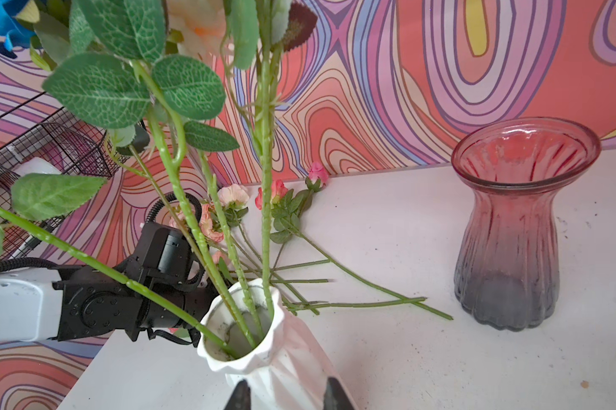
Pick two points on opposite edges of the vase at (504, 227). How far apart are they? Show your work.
Physical size ≈ 22.2 cm
Edge pixels: (477, 321), (536, 118)
Apparent size = √((536 − 477)² + (321 − 118)²) = 211 px
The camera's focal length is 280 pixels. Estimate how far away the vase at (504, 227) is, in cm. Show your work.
Depth = focal length × physical size / apparent size = 280 × 22.2 / 211 = 29.5 cm
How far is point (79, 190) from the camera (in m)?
0.179
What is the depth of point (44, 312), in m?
0.257
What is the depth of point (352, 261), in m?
0.515
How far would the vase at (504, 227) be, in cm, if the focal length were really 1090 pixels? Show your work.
Depth = focal length × physical size / apparent size = 1090 × 22.2 / 211 = 114.7 cm
